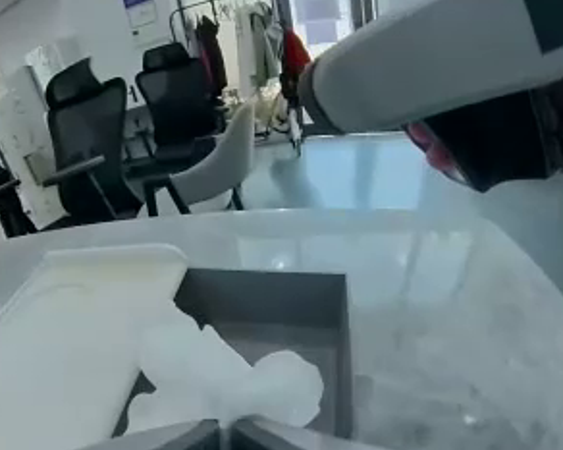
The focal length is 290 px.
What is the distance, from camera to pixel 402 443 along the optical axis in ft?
0.470

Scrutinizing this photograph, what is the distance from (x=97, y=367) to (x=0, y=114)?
157.93 inches

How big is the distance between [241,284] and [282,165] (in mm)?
2688

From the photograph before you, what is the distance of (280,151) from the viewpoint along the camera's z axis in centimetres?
313.4

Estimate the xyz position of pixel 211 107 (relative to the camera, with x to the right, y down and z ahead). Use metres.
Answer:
(-0.493, -0.887, 2.096)

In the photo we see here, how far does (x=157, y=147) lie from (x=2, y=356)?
216.6 cm

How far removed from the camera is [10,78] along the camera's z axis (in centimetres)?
218.5

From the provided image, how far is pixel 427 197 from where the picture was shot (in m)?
2.140

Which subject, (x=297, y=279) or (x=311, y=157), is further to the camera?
(x=311, y=157)

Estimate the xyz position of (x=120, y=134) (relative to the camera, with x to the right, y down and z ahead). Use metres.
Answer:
(-0.647, -0.401, 1.089)

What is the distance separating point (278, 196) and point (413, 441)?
2.219 metres

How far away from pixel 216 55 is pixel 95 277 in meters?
2.959

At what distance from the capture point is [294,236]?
34.1 centimetres

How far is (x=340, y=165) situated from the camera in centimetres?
269.9

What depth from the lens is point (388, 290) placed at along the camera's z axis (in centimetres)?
25.8

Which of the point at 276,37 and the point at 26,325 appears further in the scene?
the point at 276,37

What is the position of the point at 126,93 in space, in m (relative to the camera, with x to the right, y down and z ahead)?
(-0.616, -0.573, 1.080)

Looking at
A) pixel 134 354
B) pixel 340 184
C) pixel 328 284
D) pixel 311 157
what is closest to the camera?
pixel 134 354

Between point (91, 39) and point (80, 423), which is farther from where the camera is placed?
point (91, 39)

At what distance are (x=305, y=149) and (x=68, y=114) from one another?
2349 mm

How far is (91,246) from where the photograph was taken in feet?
1.196

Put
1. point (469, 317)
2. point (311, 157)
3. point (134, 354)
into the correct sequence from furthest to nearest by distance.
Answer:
point (311, 157), point (469, 317), point (134, 354)

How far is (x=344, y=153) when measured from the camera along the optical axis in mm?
2940
